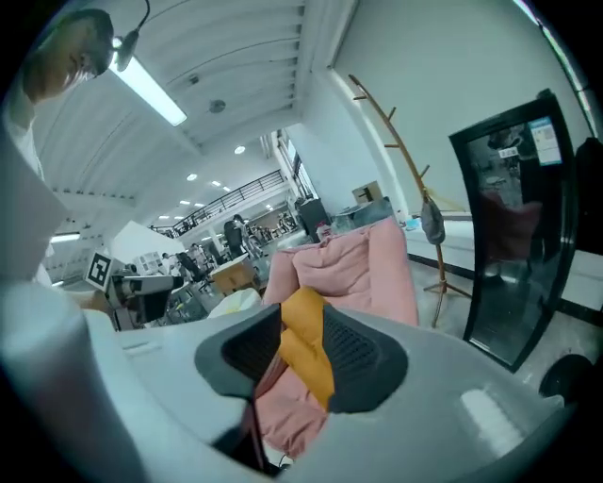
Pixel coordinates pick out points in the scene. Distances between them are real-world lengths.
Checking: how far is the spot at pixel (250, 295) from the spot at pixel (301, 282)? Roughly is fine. Around 5 ft
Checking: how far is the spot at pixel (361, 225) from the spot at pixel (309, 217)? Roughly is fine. Around 5 ft
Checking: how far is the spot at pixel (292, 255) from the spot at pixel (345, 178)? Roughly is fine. Around 6 ft
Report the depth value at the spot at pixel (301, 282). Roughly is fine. Around 2 ft
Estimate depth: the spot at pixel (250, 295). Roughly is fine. Around 6 ft
